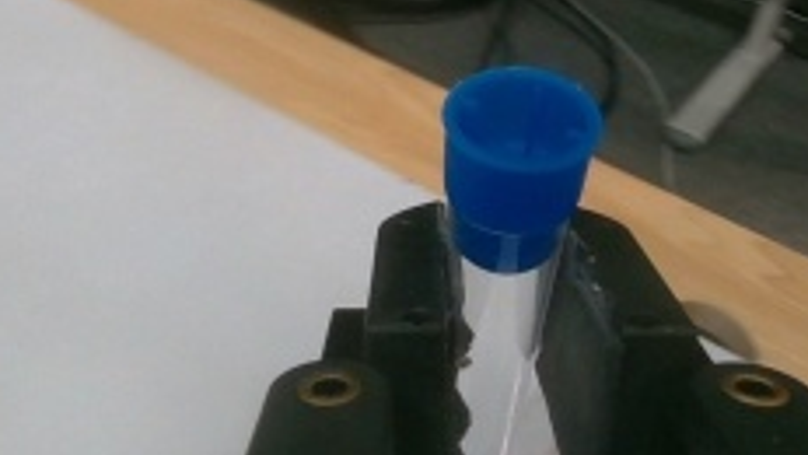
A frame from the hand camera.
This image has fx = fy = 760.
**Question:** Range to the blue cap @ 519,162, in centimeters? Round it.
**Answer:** 7

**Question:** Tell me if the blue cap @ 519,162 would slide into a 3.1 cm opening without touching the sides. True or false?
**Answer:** True.

